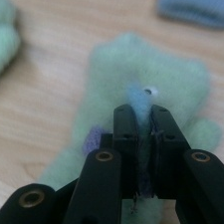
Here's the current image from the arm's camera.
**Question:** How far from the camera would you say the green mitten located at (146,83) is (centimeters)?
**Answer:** 11.7 cm

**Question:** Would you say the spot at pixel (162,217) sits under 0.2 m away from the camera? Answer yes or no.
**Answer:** yes

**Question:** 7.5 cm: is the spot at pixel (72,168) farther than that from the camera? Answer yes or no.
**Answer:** yes

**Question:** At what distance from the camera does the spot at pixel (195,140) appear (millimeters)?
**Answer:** 107 mm

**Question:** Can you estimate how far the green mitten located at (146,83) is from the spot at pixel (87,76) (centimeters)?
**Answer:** 4.5 cm

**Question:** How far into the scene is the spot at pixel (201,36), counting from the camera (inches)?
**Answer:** 6.2 in

